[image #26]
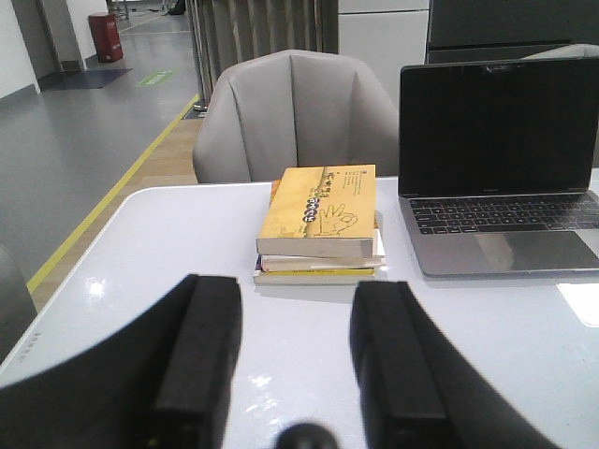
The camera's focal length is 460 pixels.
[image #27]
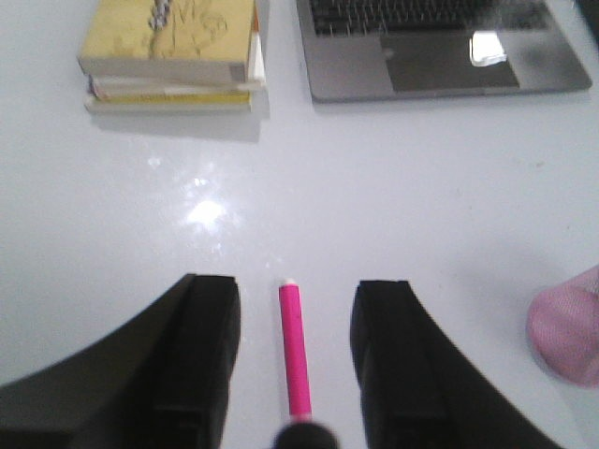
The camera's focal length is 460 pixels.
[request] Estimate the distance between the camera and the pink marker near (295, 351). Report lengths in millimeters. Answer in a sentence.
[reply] Seen from the camera, the pink marker near (295, 351) lies at a depth of 334 millimeters.
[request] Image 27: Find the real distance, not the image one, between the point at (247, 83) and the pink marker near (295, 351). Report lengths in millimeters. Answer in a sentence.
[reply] A straight line from the point at (247, 83) to the pink marker near (295, 351) would be 247 millimeters long.
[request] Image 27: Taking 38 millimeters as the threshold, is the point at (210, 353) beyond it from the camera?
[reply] yes
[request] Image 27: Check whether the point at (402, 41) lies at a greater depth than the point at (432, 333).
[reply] yes
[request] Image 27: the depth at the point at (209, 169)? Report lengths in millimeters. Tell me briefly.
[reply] The point at (209, 169) is at a depth of 421 millimeters.
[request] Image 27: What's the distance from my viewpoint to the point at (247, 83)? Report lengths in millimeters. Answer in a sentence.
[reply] Relative to the camera, the point at (247, 83) sits at a depth of 435 millimeters.
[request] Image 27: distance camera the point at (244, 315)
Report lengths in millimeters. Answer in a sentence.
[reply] In camera coordinates, the point at (244, 315) has a depth of 358 millimeters.
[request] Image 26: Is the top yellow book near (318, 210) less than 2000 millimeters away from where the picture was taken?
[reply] yes
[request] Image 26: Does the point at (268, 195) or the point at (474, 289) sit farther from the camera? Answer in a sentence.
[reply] Comparing the point at (268, 195) with the point at (474, 289), the object at greater depth is the point at (268, 195).
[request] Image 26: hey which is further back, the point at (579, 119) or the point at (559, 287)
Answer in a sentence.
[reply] For the point at (579, 119) versus the point at (559, 287), the deeper object is the point at (579, 119).
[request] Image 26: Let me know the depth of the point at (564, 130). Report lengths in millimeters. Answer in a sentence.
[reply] The distance from the camera to the point at (564, 130) is 713 millimeters.
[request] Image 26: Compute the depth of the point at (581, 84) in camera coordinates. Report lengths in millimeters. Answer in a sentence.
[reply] The range from the camera to the point at (581, 84) is 690 millimeters.
